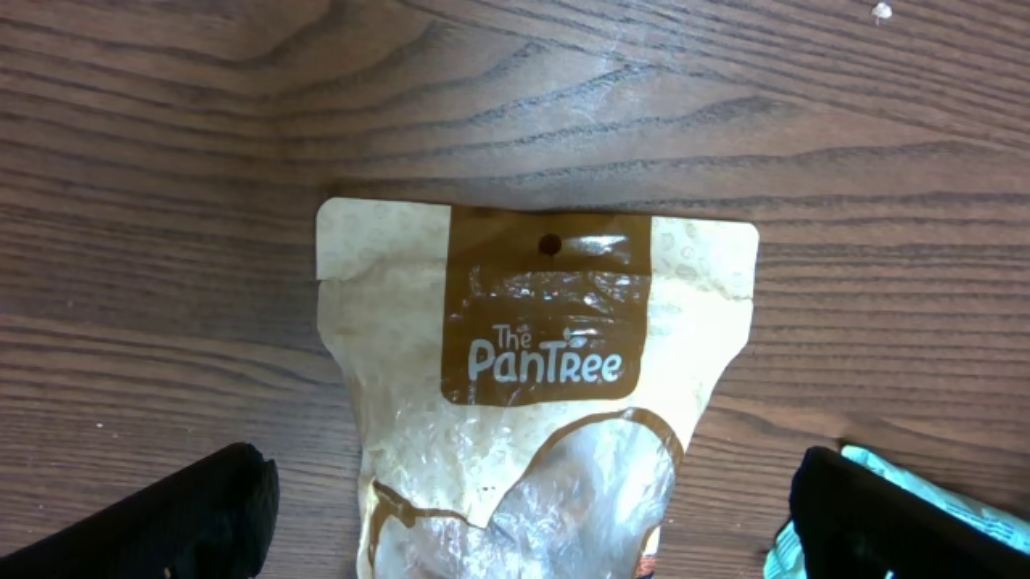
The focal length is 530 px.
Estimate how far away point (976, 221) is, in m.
0.208
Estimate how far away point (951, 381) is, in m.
0.235
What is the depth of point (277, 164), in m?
0.174
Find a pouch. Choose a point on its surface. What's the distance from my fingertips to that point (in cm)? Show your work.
Where the fingertips would meet: pixel (512, 474), depth: about 9.5 cm
Pouch: pixel (539, 322), depth: about 17.3 cm
Forward = object depth - fingertip depth = 17.3 - 9.5 = 7.8 cm
Right of the fingertips: about 0.8 cm
Down from the fingertips: about -2.3 cm
Total distance = sqrt(forward^2 + right^2 + down^2) = sqrt(7.8^2 + 0.8^2 + (-2.3)^2) = 8.2 cm
